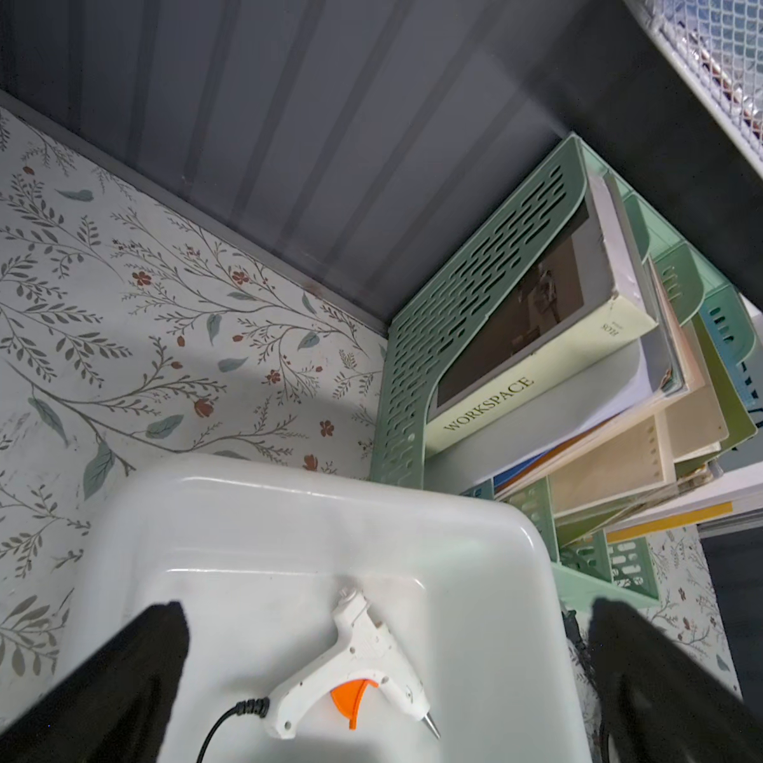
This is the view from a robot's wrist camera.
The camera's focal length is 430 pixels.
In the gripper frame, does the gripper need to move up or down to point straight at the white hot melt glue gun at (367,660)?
Down
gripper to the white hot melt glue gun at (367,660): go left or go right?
Left
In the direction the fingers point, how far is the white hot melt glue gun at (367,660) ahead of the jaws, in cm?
About 13.9 cm
